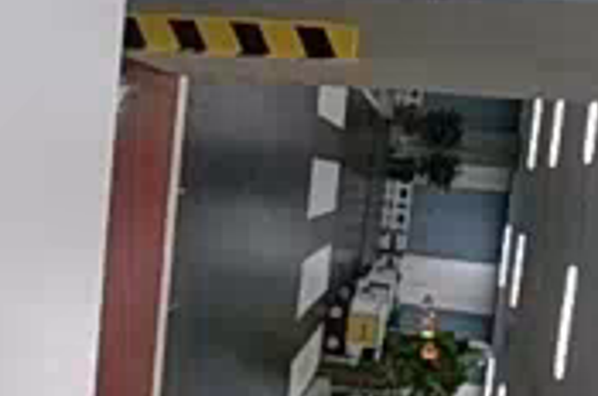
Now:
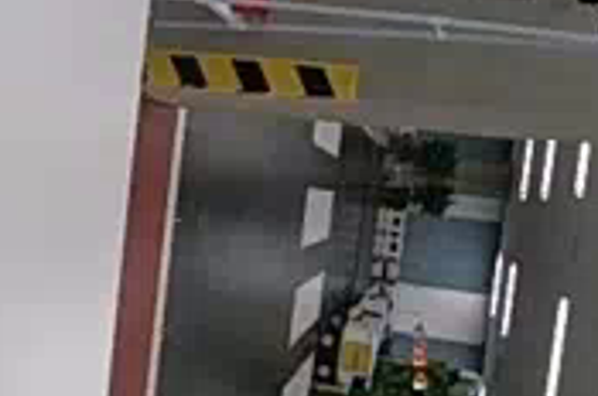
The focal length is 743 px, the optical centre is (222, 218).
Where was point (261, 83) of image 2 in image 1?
[261, 45]
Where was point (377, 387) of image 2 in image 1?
[386, 358]
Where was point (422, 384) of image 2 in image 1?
[430, 353]
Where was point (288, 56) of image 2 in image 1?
[288, 17]
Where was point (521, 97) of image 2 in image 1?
[525, 52]
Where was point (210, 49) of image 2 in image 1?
[208, 12]
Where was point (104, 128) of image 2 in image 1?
[81, 50]
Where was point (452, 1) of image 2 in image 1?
out of view
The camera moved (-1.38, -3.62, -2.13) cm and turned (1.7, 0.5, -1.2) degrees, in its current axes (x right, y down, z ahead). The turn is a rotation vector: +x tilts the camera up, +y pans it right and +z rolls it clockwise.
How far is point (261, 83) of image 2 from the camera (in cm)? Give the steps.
Match in image 1: (261, 45)
Lens distortion: small
With the camera's turn undone = (261, 45) rotated by (-1.7, -0.5, 1.2) degrees = (258, 69)
Disparity in y = 69 − 83 = -14 px
Pixels from centre = 69 − 218 = -149 px
Depth = (focal length × move down − pixels from centre × move ahead) ÷ disparity = (743 × (-3.62) − (-149) × (-2.13)) ÷ (-14) = (-2689.66 − 317.37) ÷ (-14) = -3007.03 ÷ (-14) = 214.8 cm
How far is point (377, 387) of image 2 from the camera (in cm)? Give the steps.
Match in image 1: (386, 358)
Lens distortion: small
With the camera's turn undone = (386, 358) rotated by (-1.7, -0.5, 1.2) degrees = (377, 384)
Disparity in y = 384 − 387 = -3 px, too small to triangulate
Depth by eye ≈ 958.3 cm
